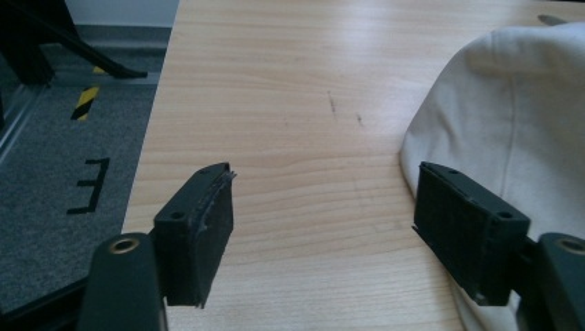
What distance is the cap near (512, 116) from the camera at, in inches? About 6.9 inches from the camera.
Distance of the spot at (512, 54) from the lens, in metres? The spot at (512, 54) sits about 0.164 metres away.
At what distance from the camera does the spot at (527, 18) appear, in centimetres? I'd say 45.3 centimetres.
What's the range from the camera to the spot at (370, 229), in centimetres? 18.4 centimetres.
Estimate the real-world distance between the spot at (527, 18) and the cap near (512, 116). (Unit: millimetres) 411 millimetres or so.
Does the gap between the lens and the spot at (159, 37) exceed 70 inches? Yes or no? no
